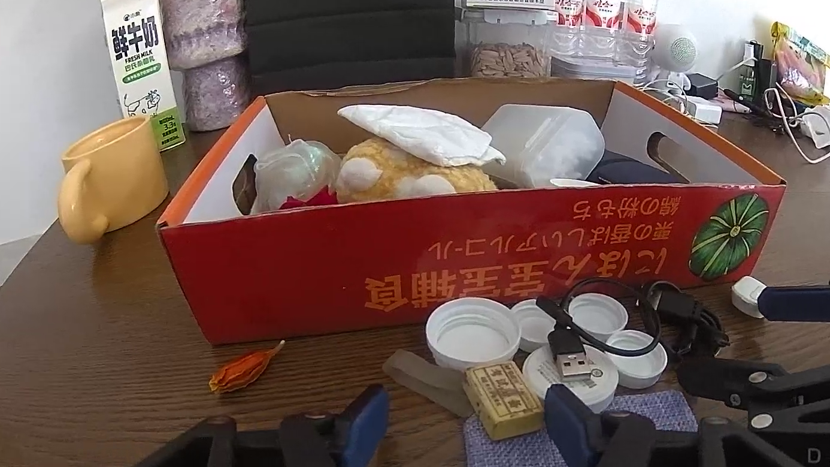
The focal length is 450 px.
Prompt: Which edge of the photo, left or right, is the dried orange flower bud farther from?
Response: right

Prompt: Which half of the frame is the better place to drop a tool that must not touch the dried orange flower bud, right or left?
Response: right

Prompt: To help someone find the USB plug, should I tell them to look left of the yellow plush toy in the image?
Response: no

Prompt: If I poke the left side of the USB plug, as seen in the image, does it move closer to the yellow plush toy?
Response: no

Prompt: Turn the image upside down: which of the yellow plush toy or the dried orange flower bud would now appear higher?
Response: the dried orange flower bud

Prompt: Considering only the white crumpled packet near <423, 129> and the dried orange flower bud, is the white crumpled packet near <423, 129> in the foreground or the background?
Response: the background

